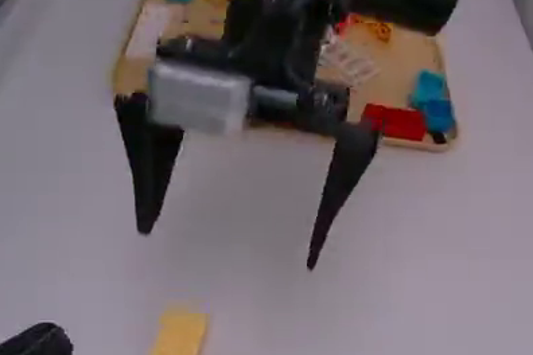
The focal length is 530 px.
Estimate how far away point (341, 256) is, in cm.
47.1
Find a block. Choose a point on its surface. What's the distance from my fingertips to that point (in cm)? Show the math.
Where the fingertips would meet: at (323, 351), depth ~ 9.5 cm
Block: at (178, 343), depth ~ 38.2 cm
Ahead = object depth - fingertip depth = 38.2 - 9.5 = 28.7 cm
Right of the fingertips ~ -10.3 cm
Down from the fingertips ~ 10.0 cm
Distance = sqrt(ahead**2 + right**2 + down**2) = sqrt(28.7**2 + (-10.3)**2 + 10.0**2) = 32.1 cm
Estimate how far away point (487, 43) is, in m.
0.740
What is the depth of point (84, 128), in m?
0.498
